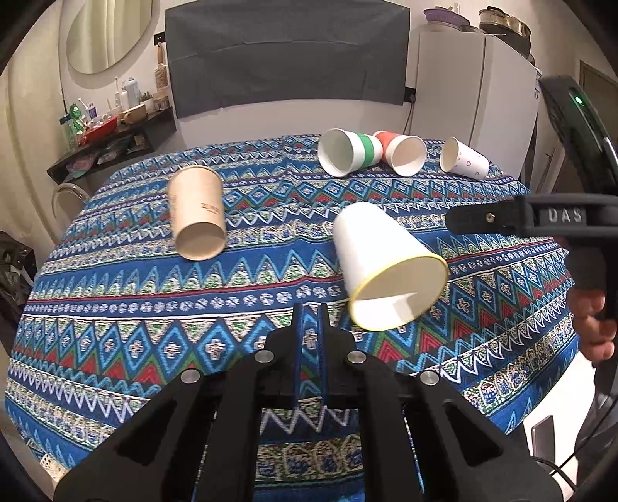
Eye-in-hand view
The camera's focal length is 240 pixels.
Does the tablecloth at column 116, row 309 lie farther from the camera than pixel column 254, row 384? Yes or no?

Yes

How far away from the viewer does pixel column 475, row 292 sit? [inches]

The depth is 7.6 in.

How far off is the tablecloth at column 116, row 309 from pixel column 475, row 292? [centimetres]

Best guess: 35.3 cm.

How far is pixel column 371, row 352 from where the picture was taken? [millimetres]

154 mm or so.

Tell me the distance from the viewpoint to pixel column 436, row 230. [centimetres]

26.1 cm, roughly.

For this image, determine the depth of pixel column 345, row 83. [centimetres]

That's 92.6 cm.

